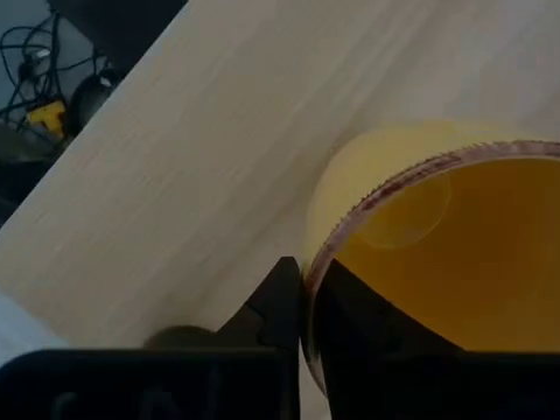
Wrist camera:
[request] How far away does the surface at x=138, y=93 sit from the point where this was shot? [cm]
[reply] ~15 cm
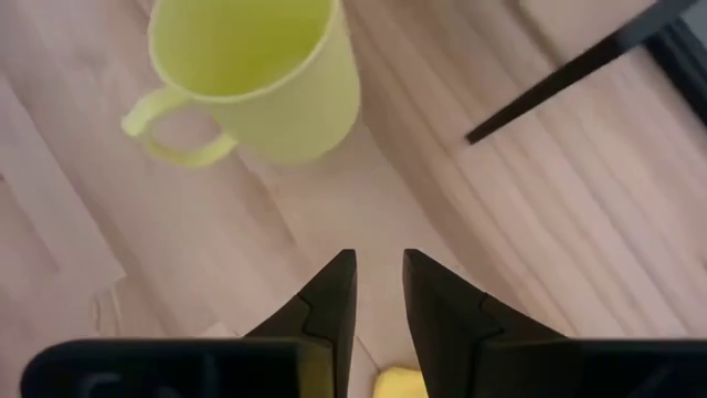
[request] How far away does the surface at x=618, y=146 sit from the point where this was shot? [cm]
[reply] ~35 cm
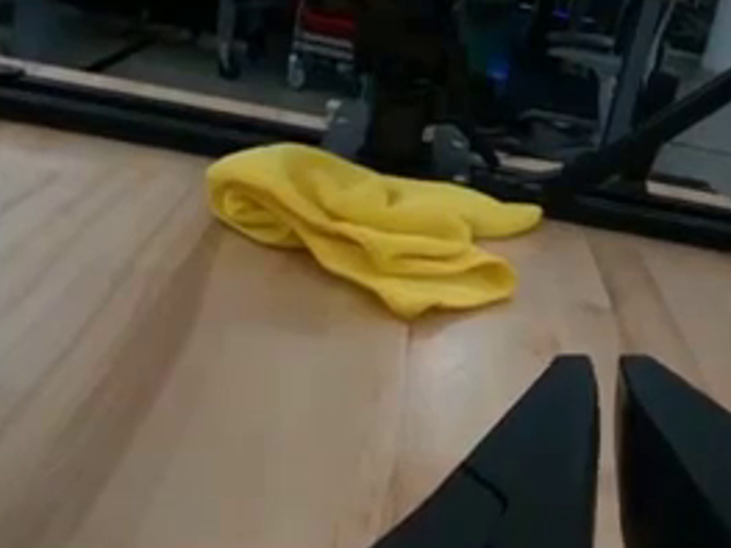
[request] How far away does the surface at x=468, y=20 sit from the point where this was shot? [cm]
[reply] ~69 cm
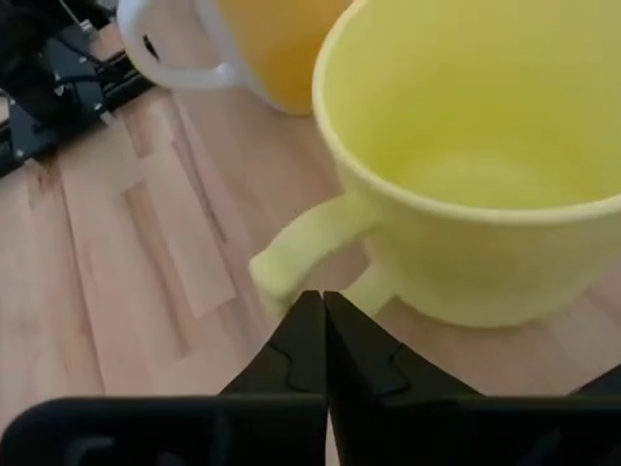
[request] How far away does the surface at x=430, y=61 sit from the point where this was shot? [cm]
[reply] ~14 cm
